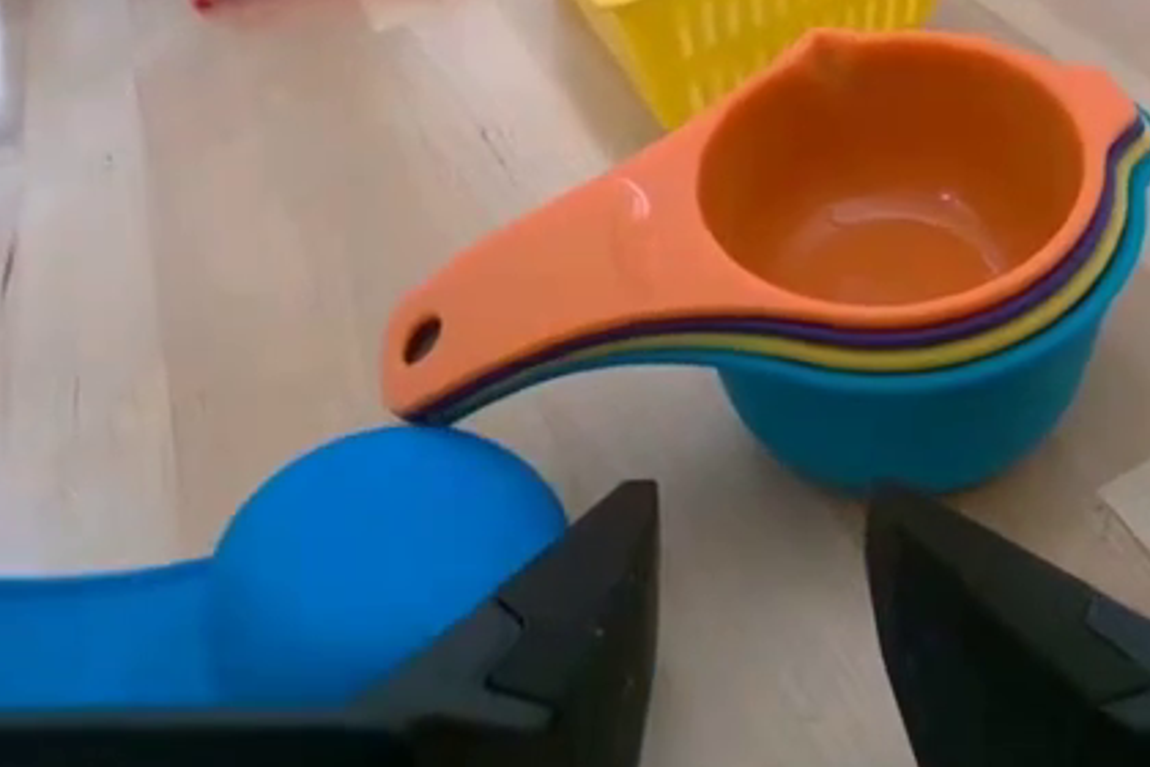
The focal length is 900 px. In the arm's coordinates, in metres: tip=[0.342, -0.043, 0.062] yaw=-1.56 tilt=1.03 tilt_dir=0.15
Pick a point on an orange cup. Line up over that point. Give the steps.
Orange cup: at (874, 193)
Spot straight below the gripper: (836, 702)
Offset right in the picture ≈ 0.021 m
Offset up in the picture ≈ 0.096 m
Picture right, in the arm's axes = (cos(yaw), sin(yaw)) = (cos(-1.56), sin(-1.56)) = (0.011, -1.000)
Picture up, in the arm's axes = (-sin(yaw), cos(yaw)) = (1.000, 0.011)
Move = offset right * picture right + offset up * picture up = 0.021 * (0.011, -1.000) + 0.096 * (1.000, 0.011) = (0.096, -0.020) m
New position = tip + move = (0.342, -0.043) + (0.096, -0.020) = (0.438, -0.063) m
Distance to move = sqrt(0.096^2 + (-0.020)^2) = 0.098 m
Lined up before the move (within 0.02 m)? 0.098 >= 0.02, so no
